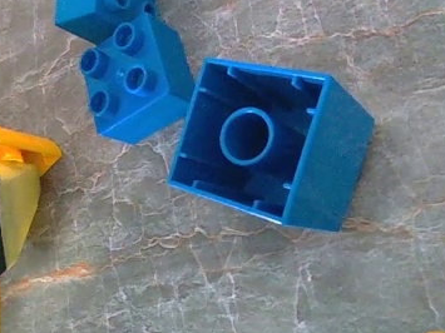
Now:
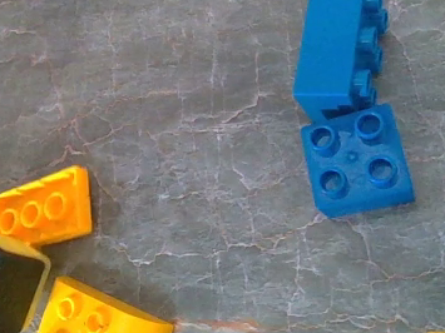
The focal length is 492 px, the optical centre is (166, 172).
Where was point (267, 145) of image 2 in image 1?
[81, 87]
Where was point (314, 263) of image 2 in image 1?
[126, 193]
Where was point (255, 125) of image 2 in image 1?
[70, 70]
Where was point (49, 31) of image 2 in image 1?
out of view
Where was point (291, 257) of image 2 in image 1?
[108, 192]
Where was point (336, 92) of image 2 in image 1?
[87, 9]
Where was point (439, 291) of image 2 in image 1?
hidden
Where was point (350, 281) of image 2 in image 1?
[156, 203]
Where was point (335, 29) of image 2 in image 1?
out of view
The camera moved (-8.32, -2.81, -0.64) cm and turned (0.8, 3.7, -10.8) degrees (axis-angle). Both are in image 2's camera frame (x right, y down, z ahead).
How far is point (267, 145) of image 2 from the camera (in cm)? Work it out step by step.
In image 1: (81, 87)
Lens distortion: small
Without the rotation = (81, 87) rotated by (-0.8, -3.7, 10.8) degrees = (65, 75)
Parallax in x = 65 − 267 = -202 px
Pixels from centre = 65 − 166 = -101 px
Depth = (focal length × move right − pixels from centre × move ahead) / parallax = (492 × (-8.32) − (-101) × (-0.64)) / (-202) = (-4093.44 − 64.64) / (-202) = -4158.08 / (-202) = 20.6 cm
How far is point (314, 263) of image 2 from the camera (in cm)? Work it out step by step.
In image 1: (126, 193)
Lens distortion: small
Without the rotation = (126, 193) rotated by (-0.8, -3.7, 10.8) degrees = (90, 189)
Parallax in x = 90 − 314 = -224 px
Pixels from centre = 90 − 166 = -76 px
Depth = (focal length × move right − pixels from centre × move ahead) / parallax = (492 × (-8.32) − (-76) × (-0.64)) / (-224) = (-4093.44 − 48.64) / (-224) = -4142.08 / (-224) = 18.5 cm
